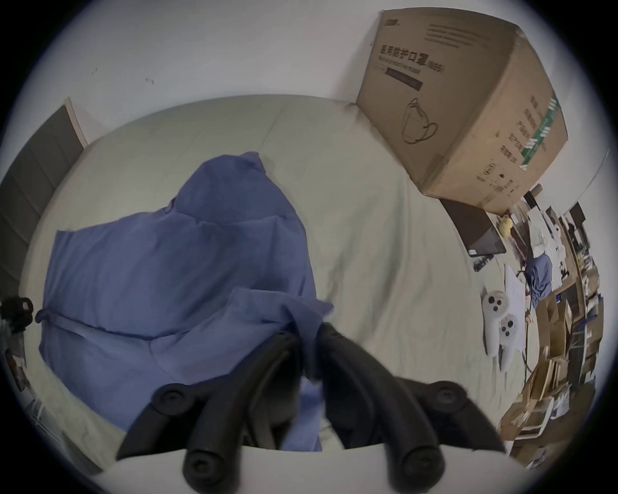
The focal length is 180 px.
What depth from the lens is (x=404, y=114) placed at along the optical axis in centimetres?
37.5

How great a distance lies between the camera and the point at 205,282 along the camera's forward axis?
18.7 centimetres

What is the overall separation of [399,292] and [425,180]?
0.952 feet

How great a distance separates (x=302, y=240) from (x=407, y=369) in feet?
0.741

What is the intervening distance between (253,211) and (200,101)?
0.697 metres

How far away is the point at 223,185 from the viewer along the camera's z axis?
10.29 inches

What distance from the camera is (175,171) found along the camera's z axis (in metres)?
0.284

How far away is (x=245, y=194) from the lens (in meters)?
0.261

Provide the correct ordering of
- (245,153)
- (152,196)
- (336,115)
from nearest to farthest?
(152,196), (245,153), (336,115)

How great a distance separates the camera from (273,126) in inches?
15.88

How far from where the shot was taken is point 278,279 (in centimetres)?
20.3

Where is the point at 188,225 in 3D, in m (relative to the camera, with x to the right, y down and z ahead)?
(-0.169, -0.030, 0.221)

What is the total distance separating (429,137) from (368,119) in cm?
33.4

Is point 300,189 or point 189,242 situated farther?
point 300,189

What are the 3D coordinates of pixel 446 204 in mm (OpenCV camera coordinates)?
(351, -110, 373)

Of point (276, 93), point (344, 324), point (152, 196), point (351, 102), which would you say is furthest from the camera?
point (351, 102)

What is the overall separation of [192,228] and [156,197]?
0.445ft

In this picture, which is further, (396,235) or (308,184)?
(308,184)

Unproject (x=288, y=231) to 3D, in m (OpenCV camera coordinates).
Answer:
(-0.027, -0.021, 0.240)

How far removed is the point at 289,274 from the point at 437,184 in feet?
1.263

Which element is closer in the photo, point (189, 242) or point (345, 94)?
point (189, 242)

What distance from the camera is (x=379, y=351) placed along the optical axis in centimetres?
19.3

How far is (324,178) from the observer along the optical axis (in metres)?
0.322
